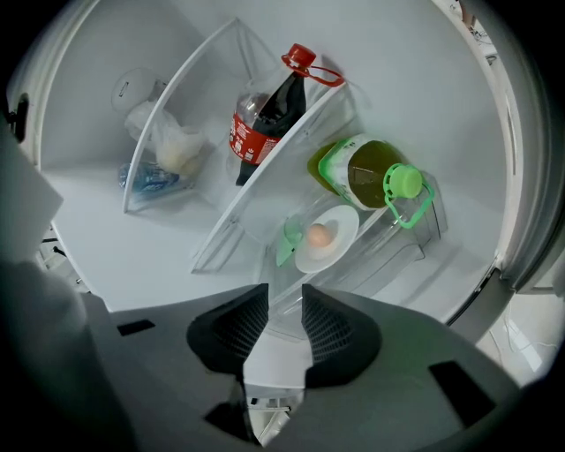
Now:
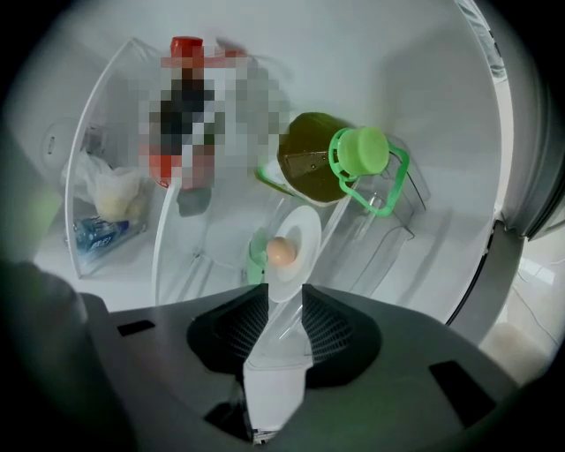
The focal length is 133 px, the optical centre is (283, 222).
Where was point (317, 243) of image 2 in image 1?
[352, 235]
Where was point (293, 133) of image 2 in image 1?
[363, 153]
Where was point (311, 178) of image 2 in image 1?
[366, 188]
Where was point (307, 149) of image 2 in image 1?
[371, 168]
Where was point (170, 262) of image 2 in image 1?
[209, 221]
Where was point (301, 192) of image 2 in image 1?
[356, 195]
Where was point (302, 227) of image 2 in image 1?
[340, 221]
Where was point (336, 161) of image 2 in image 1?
[387, 183]
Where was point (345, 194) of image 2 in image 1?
[385, 205]
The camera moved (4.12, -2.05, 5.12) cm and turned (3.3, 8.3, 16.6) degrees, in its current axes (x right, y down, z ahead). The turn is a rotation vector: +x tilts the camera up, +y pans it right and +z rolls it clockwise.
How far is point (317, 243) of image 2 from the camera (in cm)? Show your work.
In image 1: (352, 235)
Lens distortion: too large to triangulate
Estimated depth ≈ 15.0 cm
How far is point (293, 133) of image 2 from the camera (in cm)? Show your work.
In image 1: (363, 153)
Lens distortion: too large to triangulate
Estimated depth ≈ 10.4 cm
